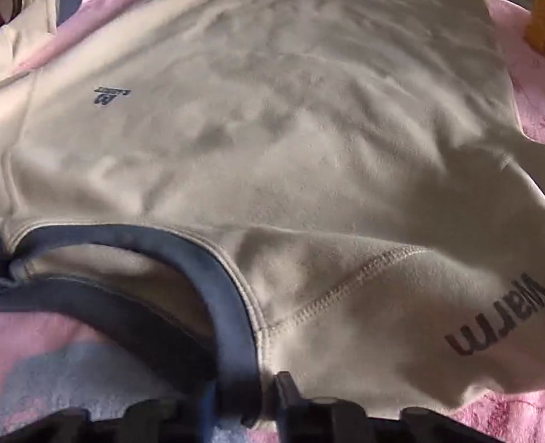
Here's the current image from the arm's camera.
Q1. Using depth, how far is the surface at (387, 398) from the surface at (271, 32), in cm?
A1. about 32 centimeters

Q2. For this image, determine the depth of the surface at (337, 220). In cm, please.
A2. about 22 centimeters

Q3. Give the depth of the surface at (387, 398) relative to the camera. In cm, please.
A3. about 16 centimeters

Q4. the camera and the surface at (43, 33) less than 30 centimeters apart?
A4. no

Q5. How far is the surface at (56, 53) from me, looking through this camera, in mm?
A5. about 386 millimeters

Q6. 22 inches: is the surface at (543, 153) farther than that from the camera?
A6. no

